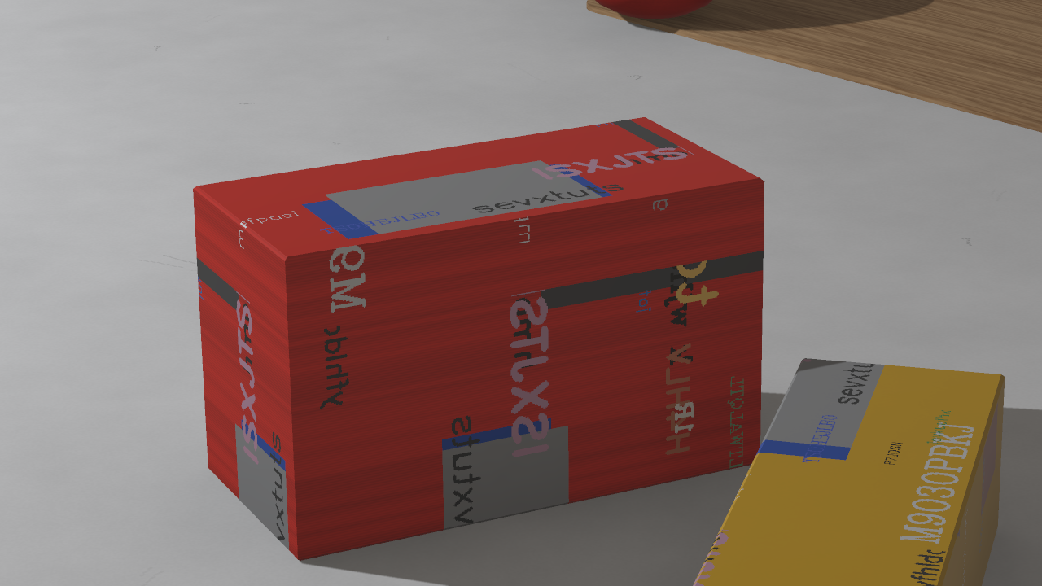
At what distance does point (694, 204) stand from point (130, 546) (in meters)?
0.155

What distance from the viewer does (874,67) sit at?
1.053 metres

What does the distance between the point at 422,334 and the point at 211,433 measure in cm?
7.6

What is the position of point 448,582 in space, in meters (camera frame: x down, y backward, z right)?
(0.066, -0.659, -0.016)

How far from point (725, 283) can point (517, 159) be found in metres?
0.060

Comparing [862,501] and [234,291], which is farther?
[234,291]

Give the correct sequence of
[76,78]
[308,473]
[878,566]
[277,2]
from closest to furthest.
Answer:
1. [878,566]
2. [308,473]
3. [76,78]
4. [277,2]

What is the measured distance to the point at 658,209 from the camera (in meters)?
0.684

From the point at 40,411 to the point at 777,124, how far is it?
1.086ft

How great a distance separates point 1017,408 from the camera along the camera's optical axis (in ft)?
2.469

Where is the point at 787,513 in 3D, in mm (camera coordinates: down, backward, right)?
(45, -597, 55)

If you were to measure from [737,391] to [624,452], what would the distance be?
0.033m

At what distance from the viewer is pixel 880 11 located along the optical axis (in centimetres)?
112.9

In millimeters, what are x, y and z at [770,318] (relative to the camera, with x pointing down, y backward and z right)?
(7, -817, 70)

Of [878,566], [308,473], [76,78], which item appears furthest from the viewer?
[76,78]

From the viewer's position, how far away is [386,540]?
2.226 feet

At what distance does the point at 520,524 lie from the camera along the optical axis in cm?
68.8

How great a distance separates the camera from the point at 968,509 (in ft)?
1.991

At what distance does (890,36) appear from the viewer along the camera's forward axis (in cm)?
109.4

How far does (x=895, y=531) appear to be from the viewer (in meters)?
0.588

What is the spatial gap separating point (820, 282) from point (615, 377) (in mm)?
167

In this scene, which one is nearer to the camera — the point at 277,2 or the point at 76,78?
the point at 76,78
